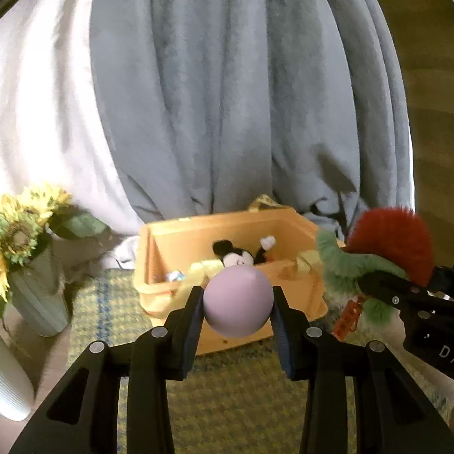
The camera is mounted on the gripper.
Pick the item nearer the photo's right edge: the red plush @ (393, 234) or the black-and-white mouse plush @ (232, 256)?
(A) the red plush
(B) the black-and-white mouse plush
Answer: (A) the red plush
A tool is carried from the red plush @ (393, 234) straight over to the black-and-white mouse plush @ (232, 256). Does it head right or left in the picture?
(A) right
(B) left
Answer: (B) left
